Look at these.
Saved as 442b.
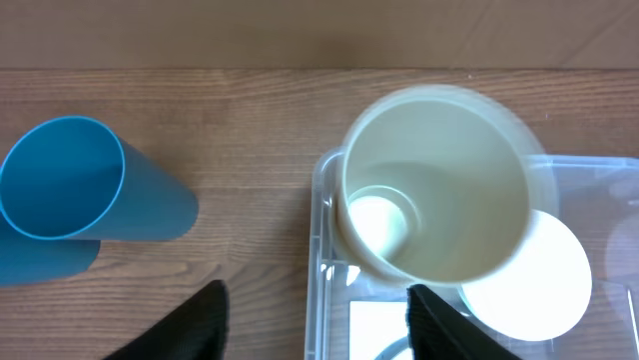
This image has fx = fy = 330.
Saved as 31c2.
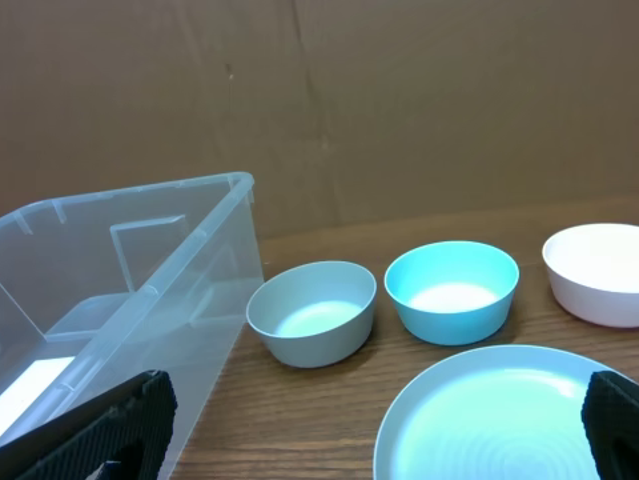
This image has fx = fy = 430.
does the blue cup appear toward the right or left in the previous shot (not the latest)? left
